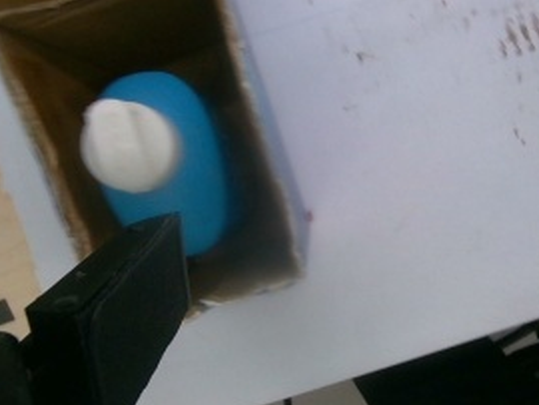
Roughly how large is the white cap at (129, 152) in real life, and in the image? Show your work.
Physical size ≈ 3.1 cm
Endpoints: (124, 189), (137, 104)
Size in pixels = √((137 − 124)² + (189 − 104)²) = 86 px
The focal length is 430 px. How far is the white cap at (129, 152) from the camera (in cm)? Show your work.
Depth = focal length × physical size / size in pixels = 430 × 3.1 / 86 = 15.5 cm
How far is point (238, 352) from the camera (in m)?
0.37
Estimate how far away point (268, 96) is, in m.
0.35
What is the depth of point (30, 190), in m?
0.35
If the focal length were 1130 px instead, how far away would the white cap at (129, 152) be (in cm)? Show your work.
Depth = focal length × physical size / size in pixels = 1130 × 3.1 / 86 = 40.7 cm
